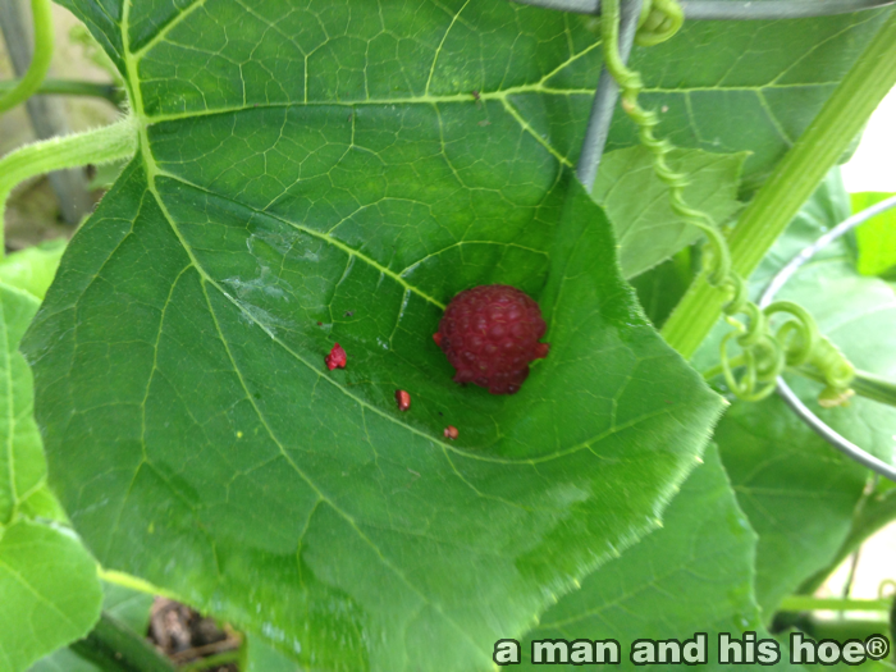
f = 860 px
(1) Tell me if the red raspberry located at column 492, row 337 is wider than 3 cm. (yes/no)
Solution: No.
